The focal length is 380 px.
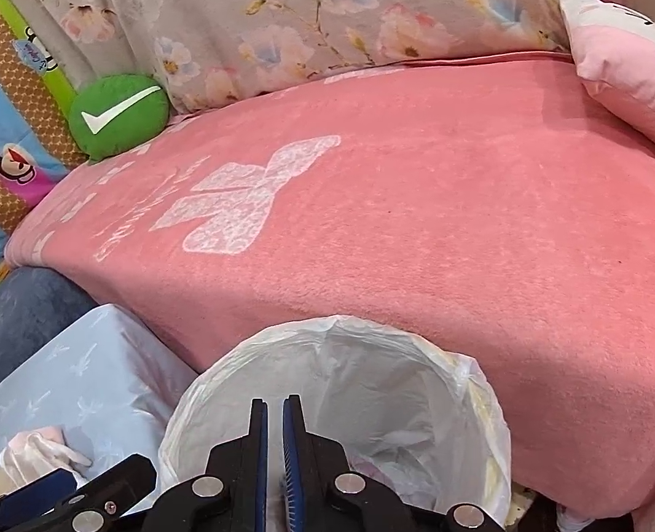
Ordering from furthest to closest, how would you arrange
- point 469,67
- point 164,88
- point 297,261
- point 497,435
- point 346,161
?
point 164,88 → point 469,67 → point 346,161 → point 297,261 → point 497,435

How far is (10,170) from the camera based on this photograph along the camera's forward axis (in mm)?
838

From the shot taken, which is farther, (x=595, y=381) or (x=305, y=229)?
(x=305, y=229)

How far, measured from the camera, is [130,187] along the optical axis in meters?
0.732

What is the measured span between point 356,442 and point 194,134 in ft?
2.470

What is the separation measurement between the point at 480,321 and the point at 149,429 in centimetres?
30.0

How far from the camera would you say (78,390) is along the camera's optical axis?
14.31 inches

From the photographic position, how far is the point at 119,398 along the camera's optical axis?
336 millimetres

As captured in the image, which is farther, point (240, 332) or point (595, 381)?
point (240, 332)

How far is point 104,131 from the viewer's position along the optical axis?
103.1 centimetres

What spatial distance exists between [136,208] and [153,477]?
58.0cm

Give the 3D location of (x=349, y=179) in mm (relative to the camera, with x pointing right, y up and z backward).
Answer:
(27, 102, -444)

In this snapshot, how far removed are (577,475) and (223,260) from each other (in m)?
0.416

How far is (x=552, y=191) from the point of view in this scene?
1.058 ft

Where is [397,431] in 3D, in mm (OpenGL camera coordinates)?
(80, -173, -376)

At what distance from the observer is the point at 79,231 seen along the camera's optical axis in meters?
0.638

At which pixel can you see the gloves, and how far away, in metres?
(35, 450), 0.248 metres

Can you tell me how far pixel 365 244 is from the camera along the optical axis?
34.6 cm
